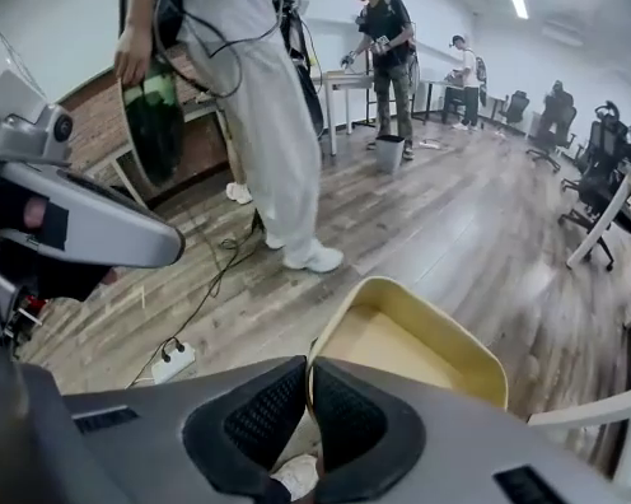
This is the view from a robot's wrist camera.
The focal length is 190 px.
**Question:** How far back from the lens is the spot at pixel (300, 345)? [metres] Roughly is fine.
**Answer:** 0.69

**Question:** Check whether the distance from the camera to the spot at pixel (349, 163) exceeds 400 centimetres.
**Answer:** No.

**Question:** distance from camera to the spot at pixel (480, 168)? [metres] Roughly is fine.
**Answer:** 1.60

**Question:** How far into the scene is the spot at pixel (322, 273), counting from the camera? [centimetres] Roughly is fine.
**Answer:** 92

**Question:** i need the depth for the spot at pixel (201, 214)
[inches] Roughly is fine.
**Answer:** 57

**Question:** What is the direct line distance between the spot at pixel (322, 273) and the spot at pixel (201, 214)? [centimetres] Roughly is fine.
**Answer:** 118

